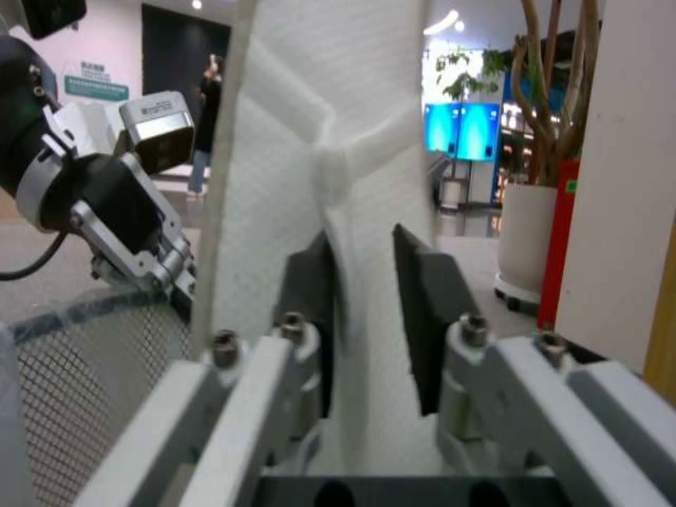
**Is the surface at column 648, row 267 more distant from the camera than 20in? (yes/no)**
Yes.

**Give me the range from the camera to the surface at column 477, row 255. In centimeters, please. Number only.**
292

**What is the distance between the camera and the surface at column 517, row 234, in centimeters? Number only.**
162

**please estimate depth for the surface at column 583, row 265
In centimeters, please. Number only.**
121

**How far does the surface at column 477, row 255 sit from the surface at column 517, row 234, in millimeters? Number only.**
1352

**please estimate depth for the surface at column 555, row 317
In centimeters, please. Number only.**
129

